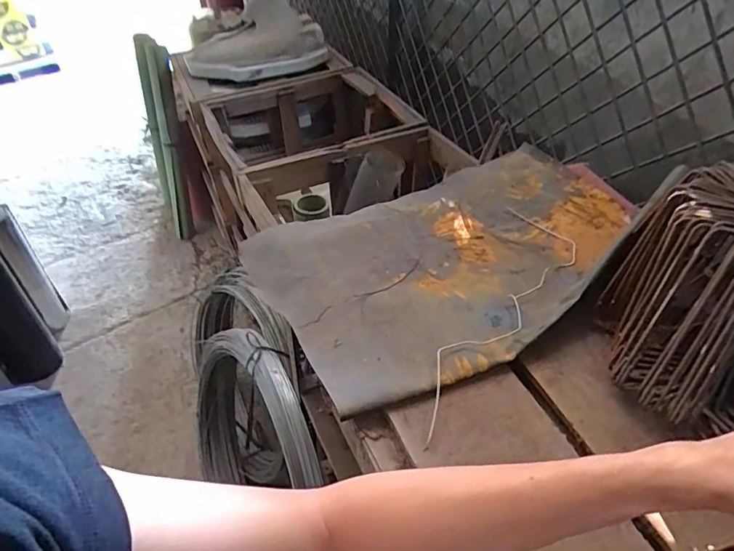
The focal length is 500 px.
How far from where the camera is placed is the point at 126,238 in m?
2.572

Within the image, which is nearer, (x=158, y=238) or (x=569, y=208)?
(x=569, y=208)

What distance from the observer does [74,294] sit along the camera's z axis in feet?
7.374

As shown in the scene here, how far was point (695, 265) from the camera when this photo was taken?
0.500 meters

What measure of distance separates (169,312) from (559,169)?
5.696ft

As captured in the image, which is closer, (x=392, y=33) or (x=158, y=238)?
(x=392, y=33)

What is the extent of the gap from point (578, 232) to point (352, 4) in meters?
1.604

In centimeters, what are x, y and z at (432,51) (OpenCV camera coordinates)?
(20.8, -71.9, 160.9)

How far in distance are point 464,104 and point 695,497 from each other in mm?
1402

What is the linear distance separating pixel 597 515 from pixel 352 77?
1.733 meters

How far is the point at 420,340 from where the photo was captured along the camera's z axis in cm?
60.7

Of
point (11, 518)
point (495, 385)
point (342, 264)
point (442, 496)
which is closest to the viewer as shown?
point (11, 518)

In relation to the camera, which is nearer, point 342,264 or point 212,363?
point 342,264

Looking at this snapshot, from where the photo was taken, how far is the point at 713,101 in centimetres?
87.3

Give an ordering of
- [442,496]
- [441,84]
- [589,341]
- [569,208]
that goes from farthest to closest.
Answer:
[441,84]
[569,208]
[589,341]
[442,496]

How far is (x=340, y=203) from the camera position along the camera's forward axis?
4.065 feet

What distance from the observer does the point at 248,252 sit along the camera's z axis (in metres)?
0.760

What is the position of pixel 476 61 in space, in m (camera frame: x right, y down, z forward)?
(0.313, -0.612, 1.436)

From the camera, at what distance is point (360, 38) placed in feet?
7.207

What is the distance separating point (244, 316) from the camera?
209.5 centimetres

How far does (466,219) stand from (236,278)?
2.832ft

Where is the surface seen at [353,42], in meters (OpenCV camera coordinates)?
(-0.060, -1.039, 2.240)

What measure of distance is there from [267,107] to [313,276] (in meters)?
1.348
